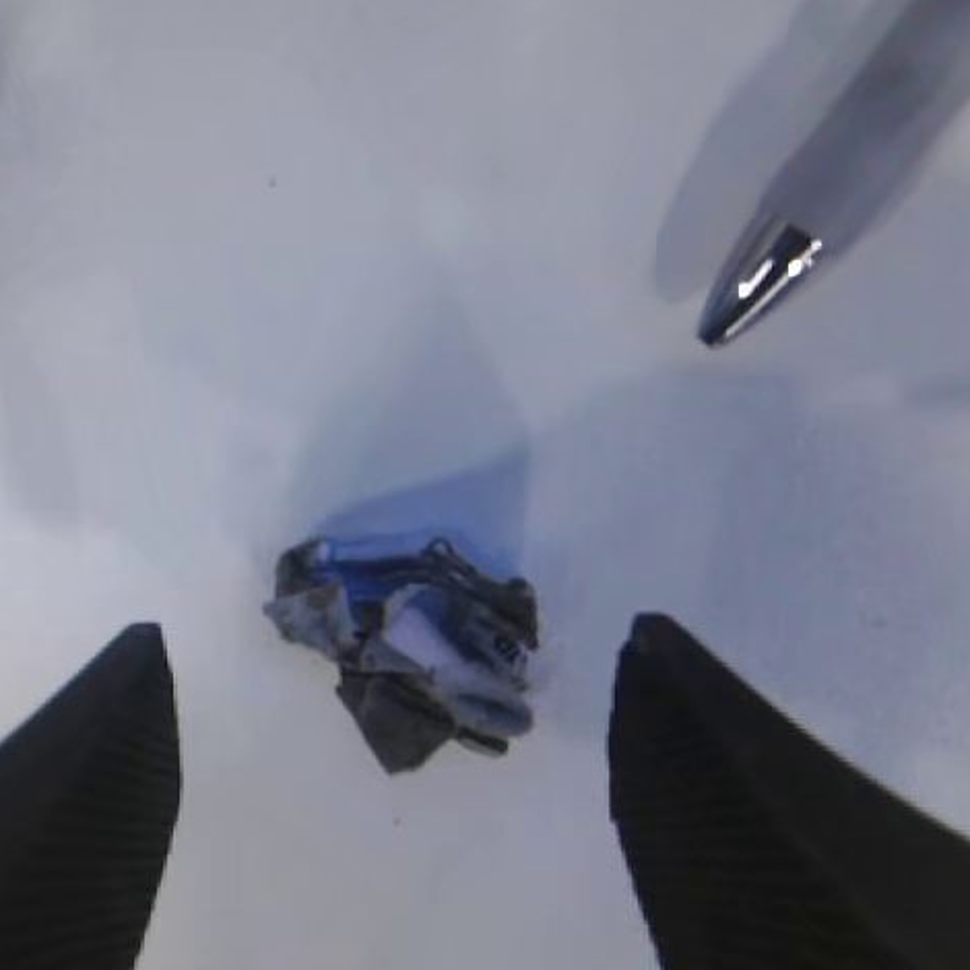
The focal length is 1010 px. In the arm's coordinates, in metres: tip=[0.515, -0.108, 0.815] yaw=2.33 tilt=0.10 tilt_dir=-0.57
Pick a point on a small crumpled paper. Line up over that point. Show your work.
Small crumpled paper: pixel (417, 649)
Spot straight below the gripper: (387, 635)
Offset right in the picture ≈ 0.004 m
Offset up in the picture ≈ -0.001 m
Picture right, in the arm's axes = (cos(yaw), sin(yaw)) = (cos(2.33), sin(2.33)) = (-0.688, 0.725)
Picture up, in the arm's axes = (-sin(yaw), cos(yaw)) = (-0.725, -0.688)
Move = offset right × picture right + offset up × picture up = 0.004 × (-0.688, 0.725) + (-0.001) × (-0.725, -0.688) = (-0.002, 0.004) m
Target = tip + move = (0.515, -0.108) + (-0.002, 0.004) = (0.513, -0.104) m
Length of the move = √((-0.002)² + 0.004²) = 0.004 m
Lined up to begin with (within 0.02 m)? 0.004 < 0.02, so yes
